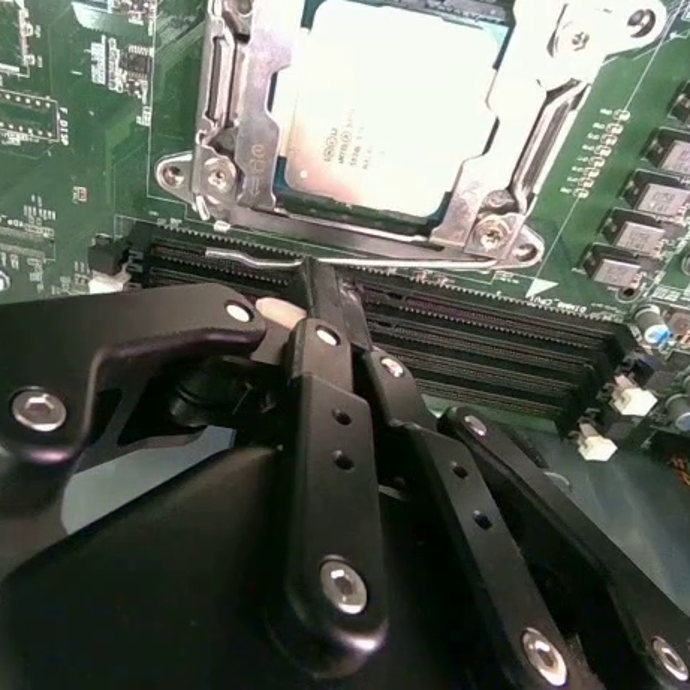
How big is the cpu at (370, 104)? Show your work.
Actual size ≈ 4.6 cm
Edge pixels: (291, 89), (490, 129)
Apparent size = √((490 - 291)² + (129 - 89)²) = 203 px
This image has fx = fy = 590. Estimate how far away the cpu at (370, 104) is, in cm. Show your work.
Depth = focal length × actual size / apparent size = 590 × 4.6 / 203 = 13.4 cm
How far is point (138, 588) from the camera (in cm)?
6.0
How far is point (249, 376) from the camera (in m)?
0.11
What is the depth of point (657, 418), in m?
0.19
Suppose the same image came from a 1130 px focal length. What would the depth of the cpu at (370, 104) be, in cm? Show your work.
Depth = focal length × actual size / apparent size = 1130 × 4.6 / 203 = 25.6 cm
